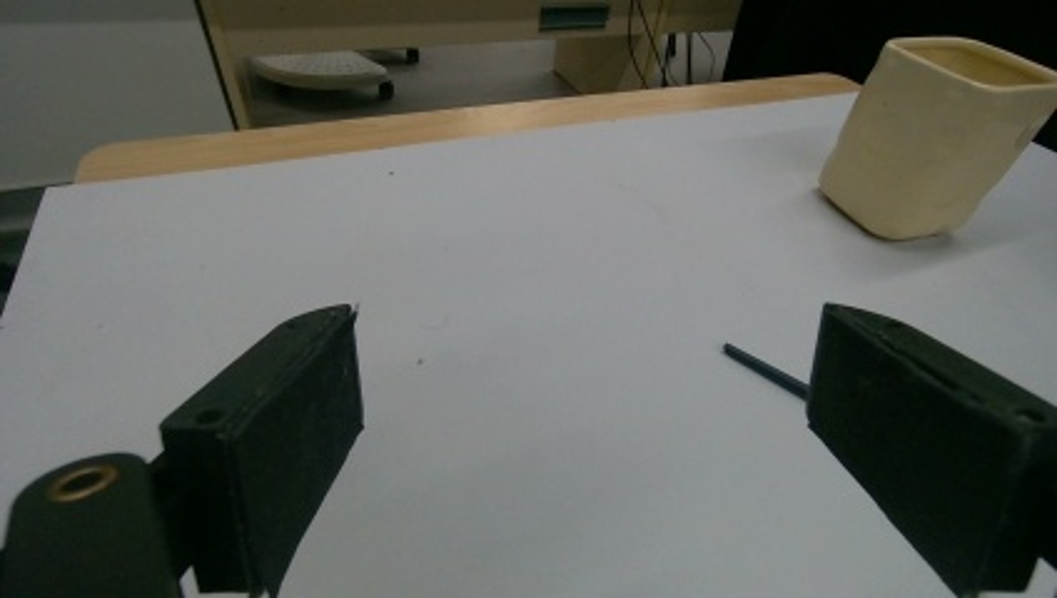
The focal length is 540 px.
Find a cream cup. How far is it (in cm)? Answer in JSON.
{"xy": [933, 135], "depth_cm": 31.6}
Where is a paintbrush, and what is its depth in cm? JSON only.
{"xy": [764, 370], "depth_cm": 27.2}
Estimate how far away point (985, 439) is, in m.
0.063
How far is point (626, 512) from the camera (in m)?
0.214
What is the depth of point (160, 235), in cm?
31.1
